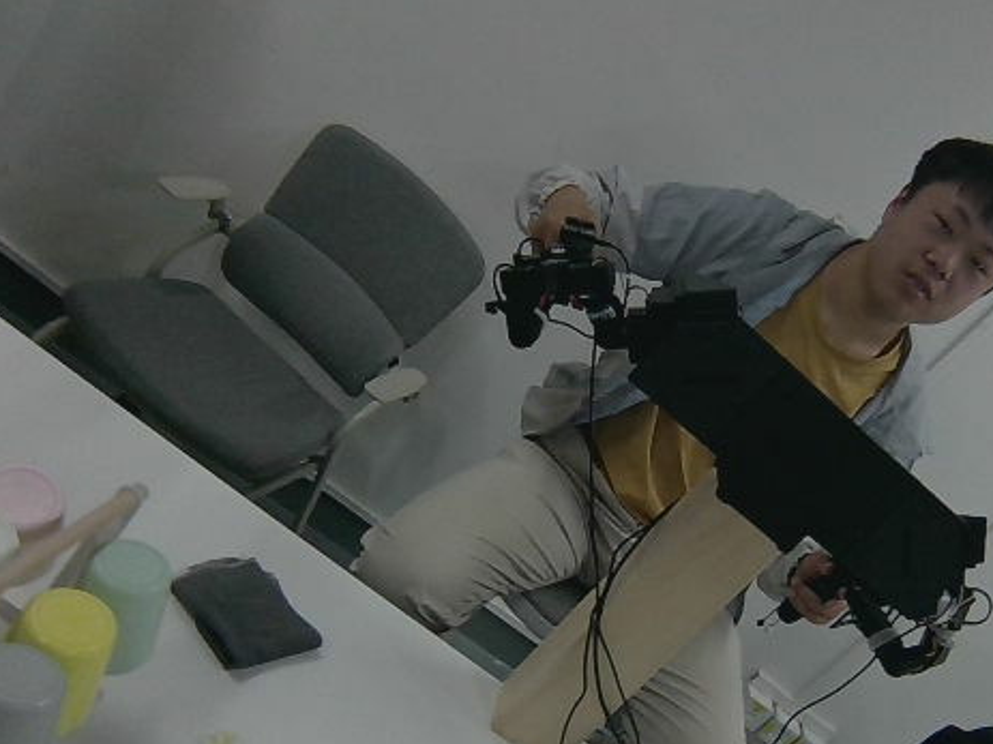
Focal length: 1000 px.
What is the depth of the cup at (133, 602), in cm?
77.7
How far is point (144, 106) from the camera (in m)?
2.273
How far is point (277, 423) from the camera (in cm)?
203.4
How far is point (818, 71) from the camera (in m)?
2.149
